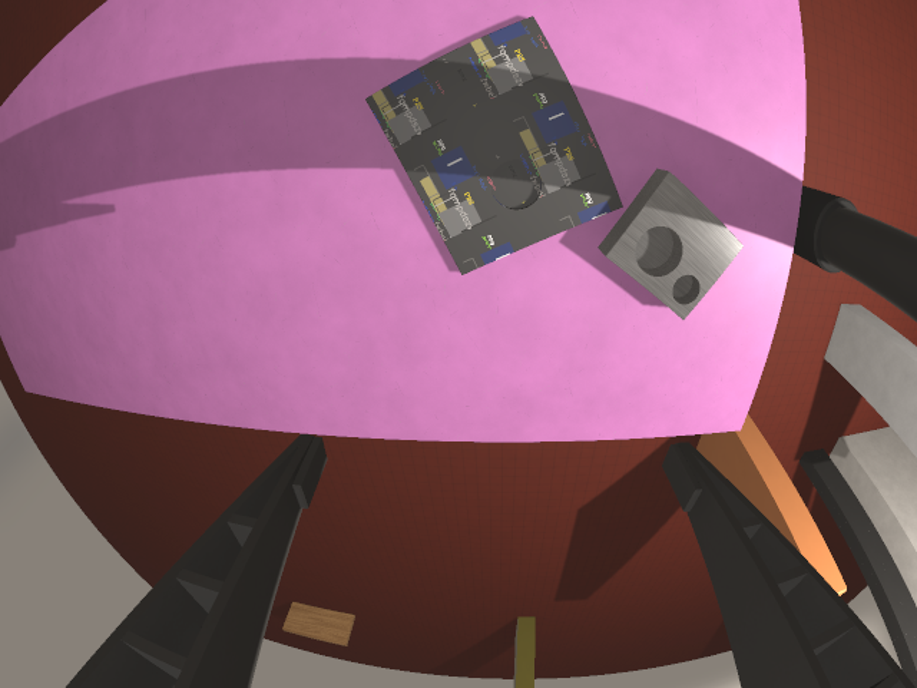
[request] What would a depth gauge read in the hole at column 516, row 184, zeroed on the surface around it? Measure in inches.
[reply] 0.2 inches
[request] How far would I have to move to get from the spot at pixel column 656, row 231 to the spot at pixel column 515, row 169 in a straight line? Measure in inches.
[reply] 5.8 inches
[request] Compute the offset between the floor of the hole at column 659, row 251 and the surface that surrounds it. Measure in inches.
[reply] 0.9 inches
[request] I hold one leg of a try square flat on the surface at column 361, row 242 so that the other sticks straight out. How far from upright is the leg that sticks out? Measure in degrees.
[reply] 0 degrees
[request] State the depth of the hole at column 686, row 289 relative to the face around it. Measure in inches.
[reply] 0.7 inches
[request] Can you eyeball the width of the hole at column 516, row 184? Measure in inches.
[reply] 1.8 inches
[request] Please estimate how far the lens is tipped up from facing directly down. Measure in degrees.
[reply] 29 degrees
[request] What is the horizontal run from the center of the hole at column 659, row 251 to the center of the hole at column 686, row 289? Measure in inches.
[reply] 2.0 inches
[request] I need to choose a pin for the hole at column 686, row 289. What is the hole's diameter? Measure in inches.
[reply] 1.2 inches
